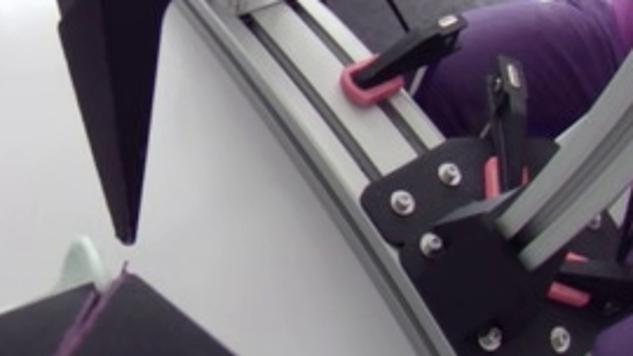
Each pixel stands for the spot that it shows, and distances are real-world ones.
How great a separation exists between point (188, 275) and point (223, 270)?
0.021 m

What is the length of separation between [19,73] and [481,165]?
0.337 meters

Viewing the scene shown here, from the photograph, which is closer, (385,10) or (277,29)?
(277,29)

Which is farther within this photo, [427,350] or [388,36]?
[388,36]

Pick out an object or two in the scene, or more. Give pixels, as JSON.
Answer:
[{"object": "utensil", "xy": [80, 258]}]

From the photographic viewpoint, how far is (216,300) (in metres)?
0.297

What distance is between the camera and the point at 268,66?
1.133 feet

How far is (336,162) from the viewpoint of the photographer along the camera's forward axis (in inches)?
12.41

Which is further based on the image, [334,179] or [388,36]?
[388,36]

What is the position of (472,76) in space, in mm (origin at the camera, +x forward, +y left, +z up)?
(682, -214, 128)

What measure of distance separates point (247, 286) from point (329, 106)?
0.122 meters

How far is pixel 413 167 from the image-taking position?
12.43 inches

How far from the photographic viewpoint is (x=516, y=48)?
2.296 feet

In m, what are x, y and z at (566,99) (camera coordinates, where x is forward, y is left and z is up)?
(0.732, -0.384, 0.106)

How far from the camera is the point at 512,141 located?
1.034 ft

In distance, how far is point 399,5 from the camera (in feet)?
5.354

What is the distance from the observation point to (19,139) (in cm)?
32.2

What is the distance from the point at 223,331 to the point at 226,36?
20.1 centimetres
